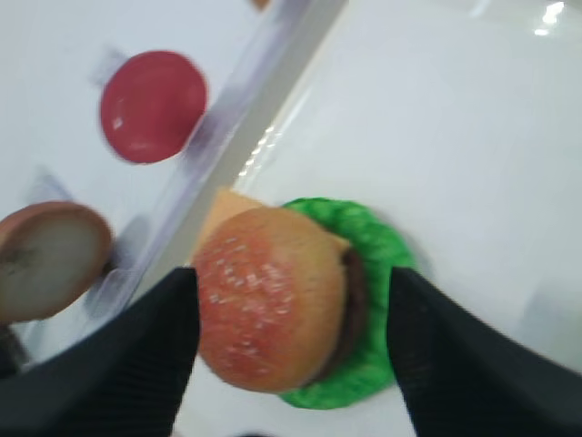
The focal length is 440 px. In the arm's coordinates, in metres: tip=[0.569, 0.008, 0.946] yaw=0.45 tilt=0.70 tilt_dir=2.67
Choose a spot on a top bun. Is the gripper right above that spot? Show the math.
Top bun: pixel (273, 299)
Spot straight below the gripper: (411, 287)
Error right in the picture ~ -0.040 m
Error up in the picture ~ -0.005 m
Picture right, in the arm's axes = (cos(yaw), sin(yaw)) = (cos(0.45), sin(0.45)) = (0.900, 0.435)
Picture up, in the arm's axes = (-sin(yaw), cos(yaw)) = (-0.435, 0.900)
Move = error right * picture right + error up * picture up = -0.040 * (0.900, 0.435) + (-0.005) * (-0.435, 0.900) = (-0.034, -0.022) m
Goal = tip + move = (0.569, 0.008) + (-0.034, -0.022) = (0.535, -0.014) m
Distance to move = sqrt((-0.034)**2 + (-0.022)**2) = 0.040 m
Lined up (within 0.02 m)? 0.040 >= 0.02, so no
